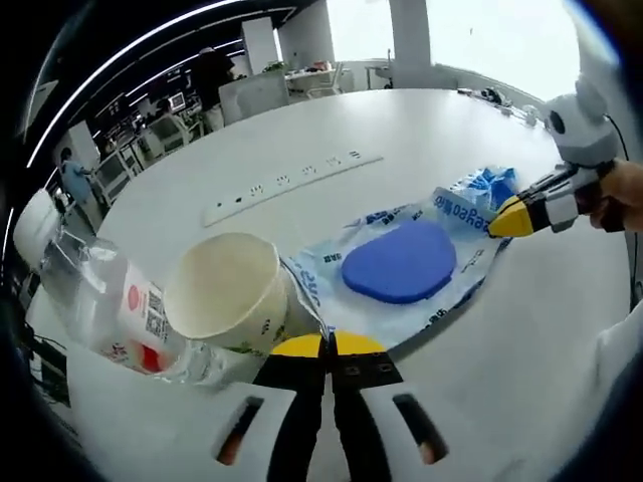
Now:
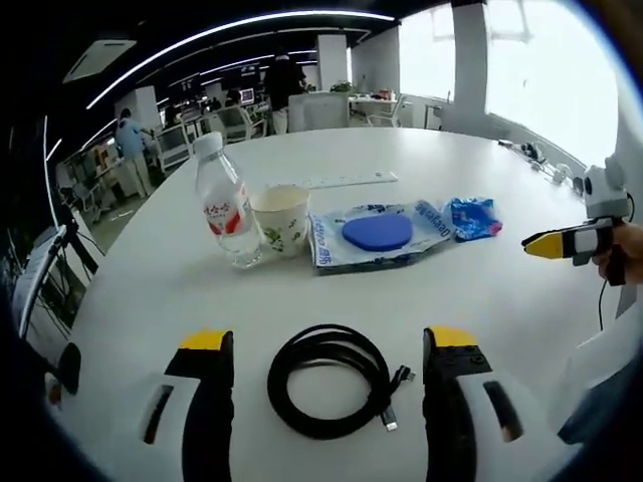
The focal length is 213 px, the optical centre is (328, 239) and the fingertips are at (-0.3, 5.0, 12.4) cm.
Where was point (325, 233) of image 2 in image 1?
[319, 290]
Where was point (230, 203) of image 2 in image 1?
[119, 341]
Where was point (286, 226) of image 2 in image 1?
[257, 335]
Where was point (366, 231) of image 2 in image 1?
[385, 267]
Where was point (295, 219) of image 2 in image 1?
[268, 319]
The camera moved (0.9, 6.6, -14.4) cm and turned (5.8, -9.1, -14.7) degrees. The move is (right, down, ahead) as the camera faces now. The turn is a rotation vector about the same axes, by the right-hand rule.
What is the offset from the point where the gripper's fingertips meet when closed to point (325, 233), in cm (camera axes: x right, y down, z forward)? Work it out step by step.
Match in image 1: (319, 290)
Lens distortion: small
With the camera's turn undone = (319, 290) rotated by (-5.8, 9.1, 14.7) degrees = (337, 314)
Disparity in y = 314 - 233 = 81 px
Pixels from centre = 314 - 239 = 75 px
Depth = (focal length * move down - pixels from centre * move ahead) / disparity = (213 * 6.6 - 75 * (-14.4)) / 81 = (1405.8 - (-1080)) / 81 = 2485.8 / 81 = 30.7 cm
Right of the camera = (x - centre x) * depth / focal length = (325 - 328) * 30.7 / 213 = -0.4 cm
Down from the camera = (y - centre y) * depth / focal length = (233 - 239) * 30.7 / 213 = -0.9 cm
From the fingertips = (right, down, depth) - fingertips = (-0.4, -0.9, 30.7) - (-0.3, 5.0, 12.4) = (-0.1, -5.9, 18.3) cm
Between the fingers? no
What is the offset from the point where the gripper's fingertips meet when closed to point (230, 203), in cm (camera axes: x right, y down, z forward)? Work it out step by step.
Match in image 1: (119, 341)
Lens distortion: too large to triangulate
Depth: about 20.8 cm
Right of the camera: about -10.5 cm
Down from the camera: about -3.8 cm
From the fingertips = (right, down, depth) - fingertips = (-10.5, -3.8, 20.8) - (-0.3, 5.0, 12.4) = (-10.2, -8.8, 8.4) cm
Between the fingers? no
